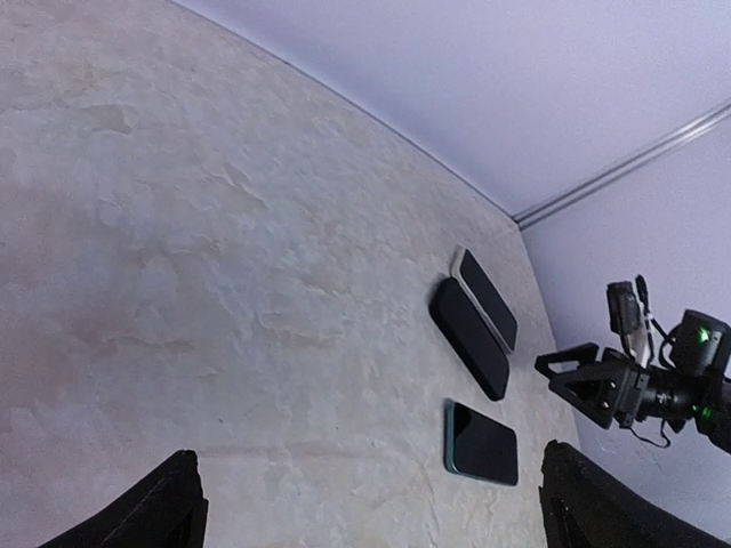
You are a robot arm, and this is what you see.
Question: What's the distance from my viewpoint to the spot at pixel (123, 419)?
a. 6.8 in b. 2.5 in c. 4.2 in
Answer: a

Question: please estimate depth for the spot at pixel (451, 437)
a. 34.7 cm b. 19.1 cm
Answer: a

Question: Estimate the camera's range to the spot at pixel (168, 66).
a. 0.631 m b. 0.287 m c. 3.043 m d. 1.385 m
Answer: b

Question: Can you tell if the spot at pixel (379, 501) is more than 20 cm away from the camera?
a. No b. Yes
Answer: b

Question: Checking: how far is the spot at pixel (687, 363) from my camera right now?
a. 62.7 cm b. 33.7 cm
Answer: b

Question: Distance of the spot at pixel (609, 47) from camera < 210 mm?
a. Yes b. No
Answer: b

